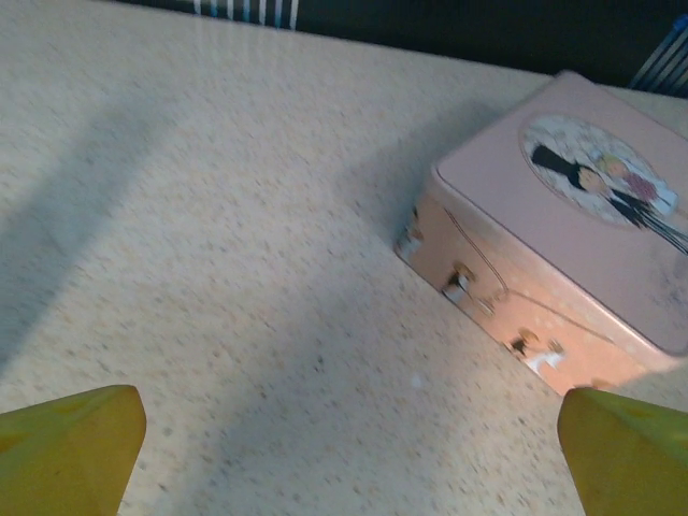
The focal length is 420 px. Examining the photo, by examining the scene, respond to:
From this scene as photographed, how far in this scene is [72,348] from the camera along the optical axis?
239 millimetres

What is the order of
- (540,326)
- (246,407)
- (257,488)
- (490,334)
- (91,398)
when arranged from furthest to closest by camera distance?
(490,334)
(540,326)
(246,407)
(257,488)
(91,398)

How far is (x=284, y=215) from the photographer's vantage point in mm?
328

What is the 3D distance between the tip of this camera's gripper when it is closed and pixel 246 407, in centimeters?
16.7

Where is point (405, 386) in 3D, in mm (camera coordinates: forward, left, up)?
(268, -40, -83)

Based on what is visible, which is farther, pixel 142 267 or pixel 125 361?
pixel 142 267

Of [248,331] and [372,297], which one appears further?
[372,297]

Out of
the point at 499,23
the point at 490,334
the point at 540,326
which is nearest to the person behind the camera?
the point at 540,326

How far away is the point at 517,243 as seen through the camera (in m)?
0.244

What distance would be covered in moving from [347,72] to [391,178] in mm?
166

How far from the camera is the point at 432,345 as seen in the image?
0.289 metres

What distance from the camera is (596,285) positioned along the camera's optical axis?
0.770 feet

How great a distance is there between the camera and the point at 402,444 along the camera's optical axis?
9.70 inches

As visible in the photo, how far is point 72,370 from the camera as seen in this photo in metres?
0.233

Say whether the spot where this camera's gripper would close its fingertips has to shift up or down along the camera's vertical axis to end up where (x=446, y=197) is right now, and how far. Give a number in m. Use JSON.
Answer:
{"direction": "up", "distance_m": 0.072}

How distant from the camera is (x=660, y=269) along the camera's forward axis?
0.255 m

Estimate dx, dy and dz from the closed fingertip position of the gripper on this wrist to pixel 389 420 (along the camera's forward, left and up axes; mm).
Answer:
(160, -26, -65)

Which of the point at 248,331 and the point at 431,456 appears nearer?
the point at 431,456

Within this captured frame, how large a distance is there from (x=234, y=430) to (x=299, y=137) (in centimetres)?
26.0

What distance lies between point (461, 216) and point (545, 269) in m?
0.058

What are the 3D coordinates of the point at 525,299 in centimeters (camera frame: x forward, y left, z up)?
(26.2, -11.4, -2.6)

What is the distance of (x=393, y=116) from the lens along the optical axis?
1.428 feet

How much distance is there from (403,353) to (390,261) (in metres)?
0.075

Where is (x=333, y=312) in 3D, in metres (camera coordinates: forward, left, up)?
(0.288, 0.007, -0.038)

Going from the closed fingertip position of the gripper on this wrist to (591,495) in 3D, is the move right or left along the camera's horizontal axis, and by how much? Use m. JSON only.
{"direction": "right", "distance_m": 0.048}

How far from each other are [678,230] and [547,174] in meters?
0.096

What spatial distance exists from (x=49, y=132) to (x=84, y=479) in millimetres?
344
